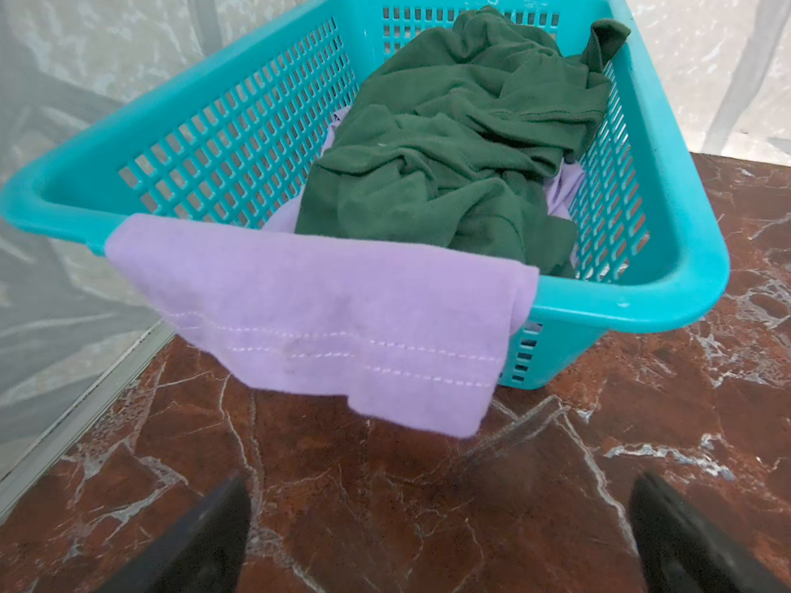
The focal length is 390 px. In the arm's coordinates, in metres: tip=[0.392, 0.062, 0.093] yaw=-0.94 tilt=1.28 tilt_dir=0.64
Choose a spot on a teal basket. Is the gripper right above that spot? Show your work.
Teal basket: pixel (663, 185)
Spot straight below the gripper: (443, 583)
Error right in the picture ~ 0.084 m
Error up in the picture ~ 0.092 m
Picture right, in the arm's axes = (cos(yaw), sin(yaw)) = (cos(-0.94), sin(-0.94)) = (0.590, -0.808)
Picture up, in the arm's axes = (-sin(yaw), cos(yaw)) = (0.808, 0.590)
Move = error right * picture right + error up * picture up = 0.084 * (0.590, -0.808) + 0.092 * (0.808, 0.590) = (0.124, -0.014) m
Goal = tip + move = (0.392, 0.062) + (0.124, -0.014) = (0.516, 0.048) m
Distance to move = sqrt(0.124**2 + (-0.014)**2) = 0.125 m
Lined up (within 0.02 m)? 0.125 >= 0.02, so no
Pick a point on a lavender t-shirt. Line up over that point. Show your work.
Lavender t-shirt: pixel (333, 316)
Spot straight below the gripper: (443, 583)
Error right in the picture ~ -0.029 m
Error up in the picture ~ 0.038 m
Picture right, in the arm's axes = (cos(yaw), sin(yaw)) = (cos(-0.94), sin(-0.94)) = (0.590, -0.808)
Picture up, in the arm's axes = (-sin(yaw), cos(yaw)) = (0.808, 0.590)
Move = error right * picture right + error up * picture up = -0.029 * (0.590, -0.808) + 0.038 * (0.808, 0.590) = (0.014, 0.046) m
Goal = tip + move = (0.392, 0.062) + (0.014, 0.046) = (0.406, 0.108) m
Distance to move = sqrt(0.014**2 + 0.046**2) = 0.048 m
Lined up already (within 0.02 m)? 0.048 >= 0.02, so no
